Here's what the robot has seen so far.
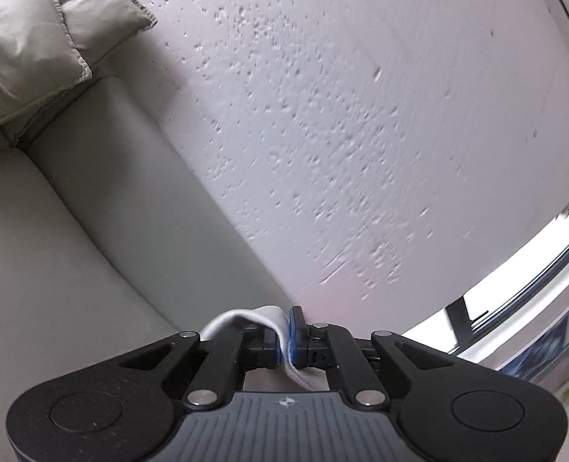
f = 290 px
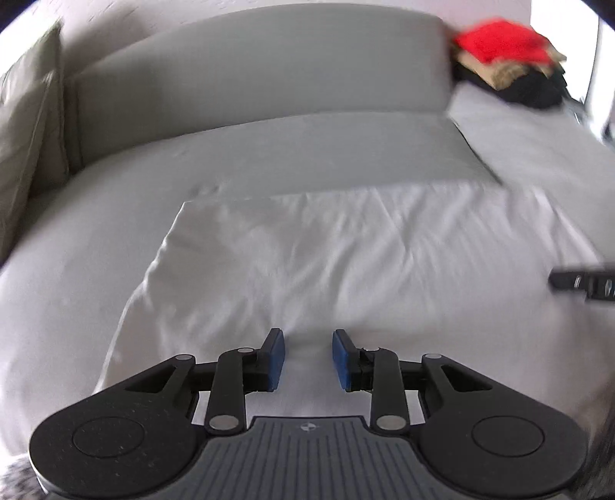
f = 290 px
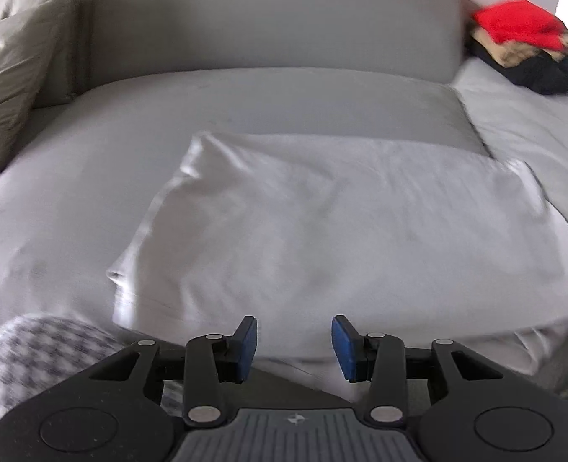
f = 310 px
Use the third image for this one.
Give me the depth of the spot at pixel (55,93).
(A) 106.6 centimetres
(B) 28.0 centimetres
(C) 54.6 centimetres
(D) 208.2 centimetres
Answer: C
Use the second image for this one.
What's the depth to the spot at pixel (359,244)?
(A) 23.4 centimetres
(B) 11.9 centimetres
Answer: A
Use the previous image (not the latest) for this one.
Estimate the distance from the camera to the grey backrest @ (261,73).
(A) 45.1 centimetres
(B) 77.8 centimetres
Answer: A
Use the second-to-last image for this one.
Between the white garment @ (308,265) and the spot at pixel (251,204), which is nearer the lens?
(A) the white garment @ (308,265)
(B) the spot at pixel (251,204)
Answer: A
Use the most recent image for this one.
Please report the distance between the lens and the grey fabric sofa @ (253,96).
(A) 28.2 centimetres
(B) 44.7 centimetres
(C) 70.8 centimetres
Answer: B
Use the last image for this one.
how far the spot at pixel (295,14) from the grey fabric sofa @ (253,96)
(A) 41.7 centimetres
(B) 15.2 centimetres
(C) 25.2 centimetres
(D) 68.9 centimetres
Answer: C
